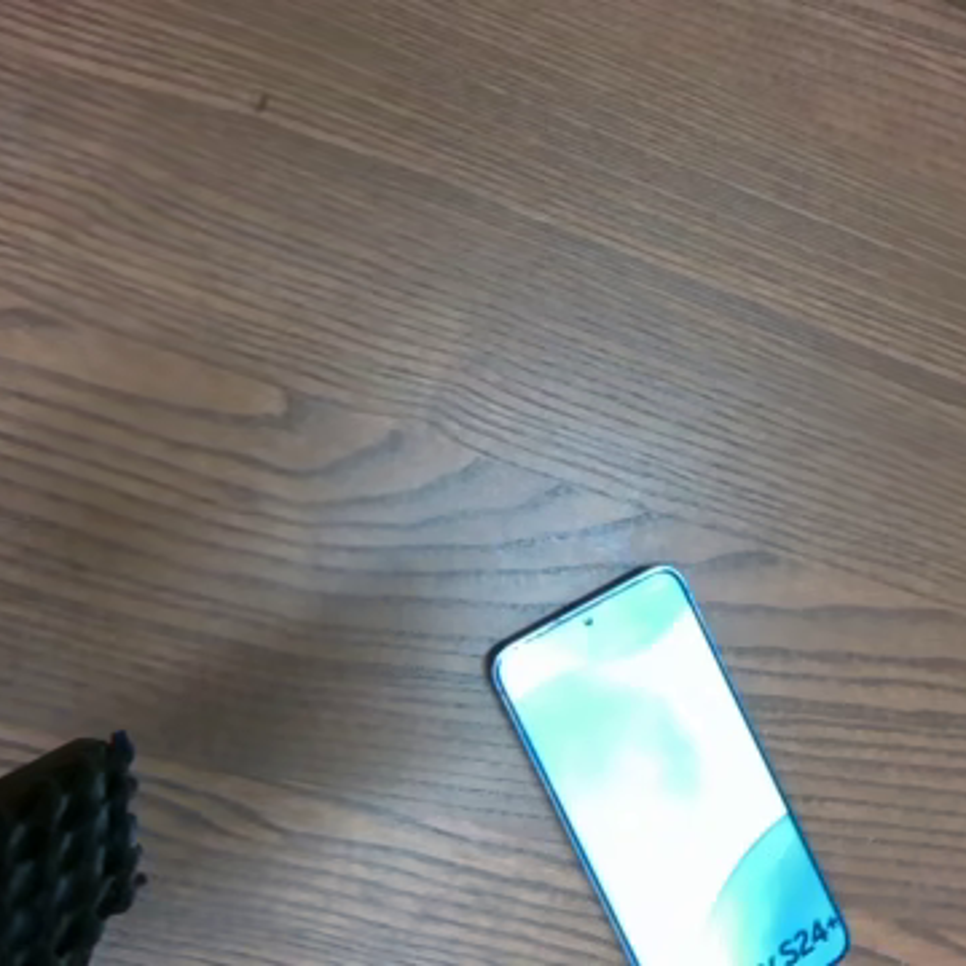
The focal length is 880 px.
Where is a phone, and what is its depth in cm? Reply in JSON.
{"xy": [613, 685], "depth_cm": 29.8}
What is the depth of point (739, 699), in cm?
31.8
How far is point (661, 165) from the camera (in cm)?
33.1
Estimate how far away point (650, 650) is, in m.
0.301
